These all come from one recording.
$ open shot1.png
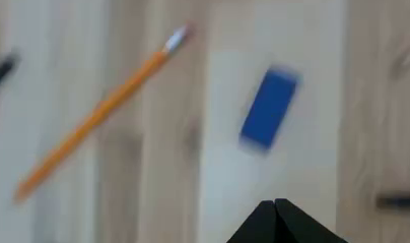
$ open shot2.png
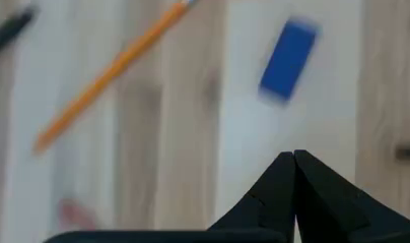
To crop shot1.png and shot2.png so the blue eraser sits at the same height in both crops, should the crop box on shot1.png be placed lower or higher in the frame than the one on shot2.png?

lower

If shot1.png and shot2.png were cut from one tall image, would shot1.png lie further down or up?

up

